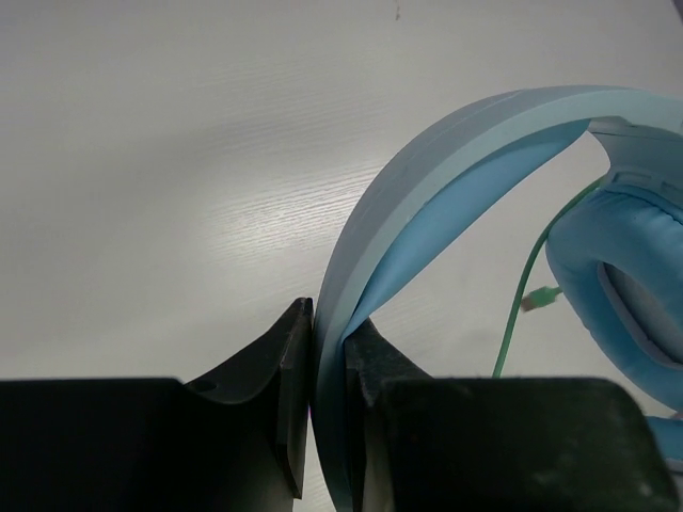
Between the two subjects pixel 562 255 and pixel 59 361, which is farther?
pixel 59 361

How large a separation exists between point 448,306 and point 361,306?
0.296 meters

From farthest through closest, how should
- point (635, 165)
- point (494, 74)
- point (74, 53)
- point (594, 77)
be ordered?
point (594, 77)
point (494, 74)
point (74, 53)
point (635, 165)

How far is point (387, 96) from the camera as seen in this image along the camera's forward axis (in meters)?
0.419

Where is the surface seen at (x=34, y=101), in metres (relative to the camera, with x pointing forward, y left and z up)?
(0.326, 0.245, 0.127)

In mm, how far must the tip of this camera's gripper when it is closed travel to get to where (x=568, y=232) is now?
110

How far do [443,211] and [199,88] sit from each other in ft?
1.072

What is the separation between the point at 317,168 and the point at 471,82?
0.208 metres

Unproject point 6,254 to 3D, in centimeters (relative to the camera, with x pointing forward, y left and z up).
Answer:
(30.1, 24.6, 0.6)

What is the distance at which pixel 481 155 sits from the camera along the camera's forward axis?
10.6 cm

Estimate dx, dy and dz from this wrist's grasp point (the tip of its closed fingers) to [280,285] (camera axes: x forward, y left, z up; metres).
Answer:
(0.202, 0.048, -0.003)

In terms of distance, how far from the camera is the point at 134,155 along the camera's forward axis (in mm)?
340

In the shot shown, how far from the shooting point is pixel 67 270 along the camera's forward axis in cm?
30.9

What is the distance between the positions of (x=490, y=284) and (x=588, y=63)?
0.326 meters

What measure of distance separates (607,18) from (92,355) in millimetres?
693

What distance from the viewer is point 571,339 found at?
0.422 m

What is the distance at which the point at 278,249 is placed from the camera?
14.07 inches

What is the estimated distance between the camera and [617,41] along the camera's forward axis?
532mm

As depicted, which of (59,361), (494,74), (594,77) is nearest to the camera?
(59,361)

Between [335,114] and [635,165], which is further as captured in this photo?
[335,114]

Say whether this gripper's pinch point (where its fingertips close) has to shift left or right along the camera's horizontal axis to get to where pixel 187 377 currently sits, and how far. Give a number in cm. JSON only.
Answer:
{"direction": "left", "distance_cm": 11.4}

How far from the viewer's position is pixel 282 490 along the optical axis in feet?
0.265

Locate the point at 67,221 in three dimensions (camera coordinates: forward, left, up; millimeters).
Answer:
(316, 212, 31)

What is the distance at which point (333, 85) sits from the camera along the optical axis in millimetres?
404

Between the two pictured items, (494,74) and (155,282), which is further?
(494,74)

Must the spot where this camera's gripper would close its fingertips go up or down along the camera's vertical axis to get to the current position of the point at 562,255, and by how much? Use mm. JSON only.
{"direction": "up", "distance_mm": 19}

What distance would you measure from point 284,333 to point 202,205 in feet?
0.880
